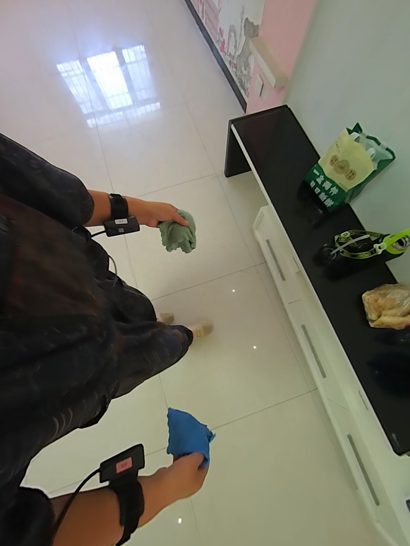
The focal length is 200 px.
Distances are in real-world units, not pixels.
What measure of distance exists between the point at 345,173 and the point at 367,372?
1.036 m

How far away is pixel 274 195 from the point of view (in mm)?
1290

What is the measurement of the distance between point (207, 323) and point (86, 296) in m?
1.052

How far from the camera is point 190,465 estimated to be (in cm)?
38.9

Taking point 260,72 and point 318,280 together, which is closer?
point 318,280

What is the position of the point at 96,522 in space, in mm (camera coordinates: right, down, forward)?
(-174, 399, 321)

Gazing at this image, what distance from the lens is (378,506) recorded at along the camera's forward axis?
0.962 metres

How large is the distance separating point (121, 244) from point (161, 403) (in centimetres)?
105.3

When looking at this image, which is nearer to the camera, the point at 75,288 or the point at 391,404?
the point at 75,288

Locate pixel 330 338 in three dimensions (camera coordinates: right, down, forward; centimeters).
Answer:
(59.3, 31.0, 94.7)

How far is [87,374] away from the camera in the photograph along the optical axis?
0.258 meters

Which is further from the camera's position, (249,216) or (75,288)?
(249,216)

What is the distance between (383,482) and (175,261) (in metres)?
1.556

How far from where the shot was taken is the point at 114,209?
44.6 cm

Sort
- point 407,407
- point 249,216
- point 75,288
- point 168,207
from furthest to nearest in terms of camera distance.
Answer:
point 249,216, point 407,407, point 168,207, point 75,288

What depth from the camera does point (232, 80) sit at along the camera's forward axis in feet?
6.951

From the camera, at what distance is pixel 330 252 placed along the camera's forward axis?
93.9 cm

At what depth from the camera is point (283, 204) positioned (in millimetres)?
1256

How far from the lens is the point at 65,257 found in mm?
274

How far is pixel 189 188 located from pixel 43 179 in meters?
1.609

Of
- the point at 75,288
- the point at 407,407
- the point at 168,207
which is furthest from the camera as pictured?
the point at 407,407

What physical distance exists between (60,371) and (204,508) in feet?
6.379

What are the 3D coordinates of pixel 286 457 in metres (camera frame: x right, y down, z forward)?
(0.578, 1.305, 1.424)
